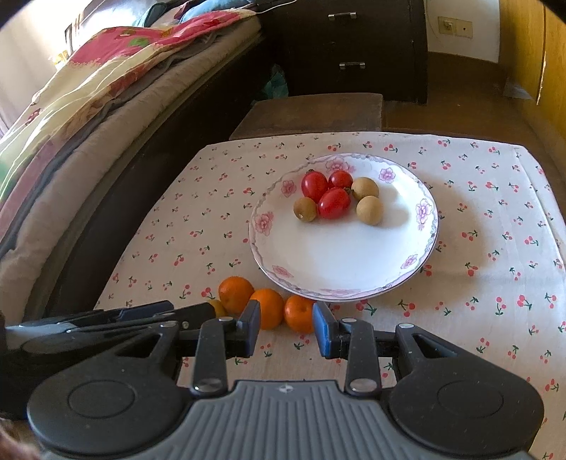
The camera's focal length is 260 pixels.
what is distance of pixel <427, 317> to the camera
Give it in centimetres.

approx. 19 cm

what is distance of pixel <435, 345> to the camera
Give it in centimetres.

approx. 7 cm

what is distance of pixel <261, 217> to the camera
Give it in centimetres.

approx. 27 cm

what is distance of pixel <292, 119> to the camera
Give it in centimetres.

approx. 43 cm

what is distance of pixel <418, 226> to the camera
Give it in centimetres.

approx. 23 cm

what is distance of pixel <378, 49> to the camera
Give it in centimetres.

approx. 66 cm

